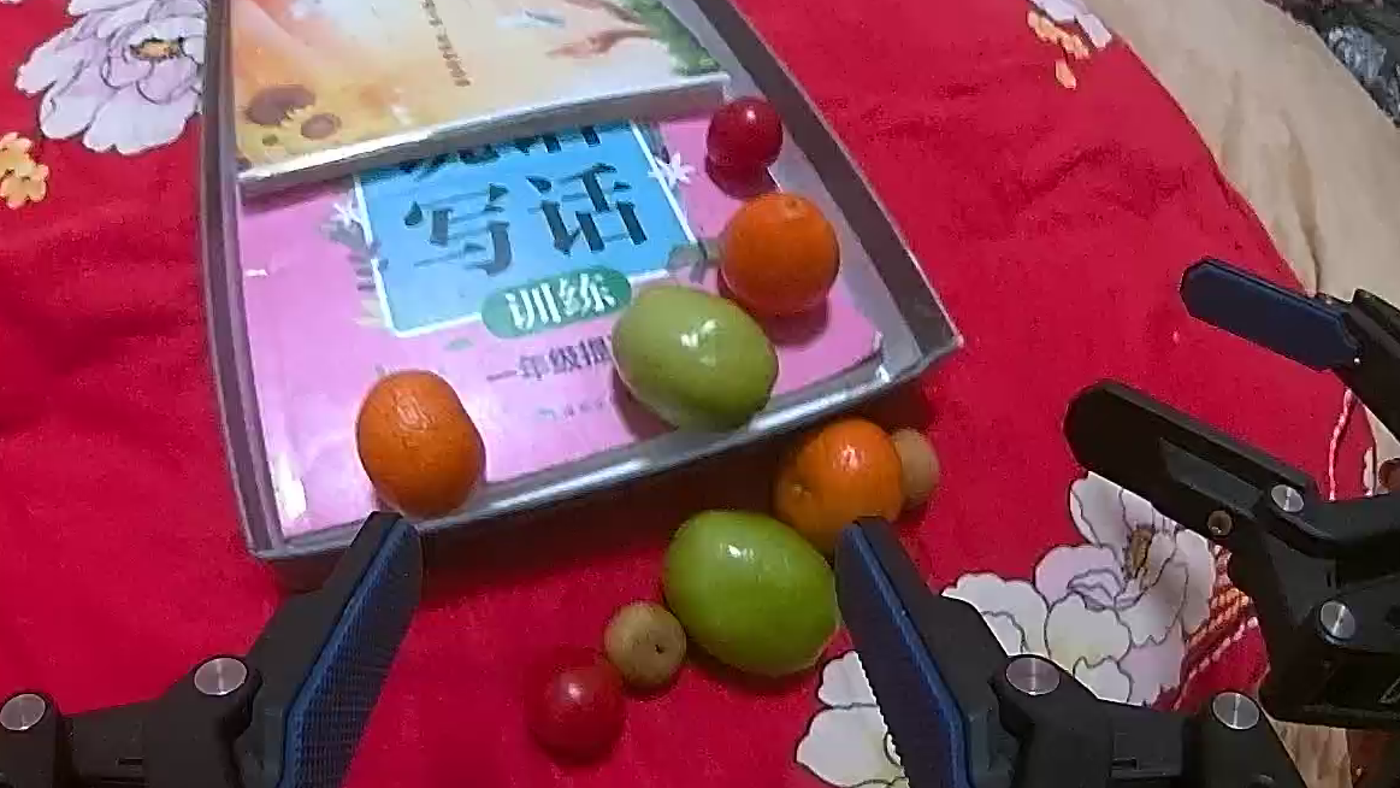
Give the depth of the grey metal tray relative to the camera. Give it in millimetres.
252 millimeters.
How about the small red fruit @ (744, 131), does it exceed 58 millimeters across?
Nope.
Report the depth value at the small red fruit @ (744, 131). Give it in millimetres.
276 millimeters.
Please estimate how far the loose green fruit @ (748, 592) lies from the grey metal tray @ (904, 292). Give it in millimetres.
124 millimeters.
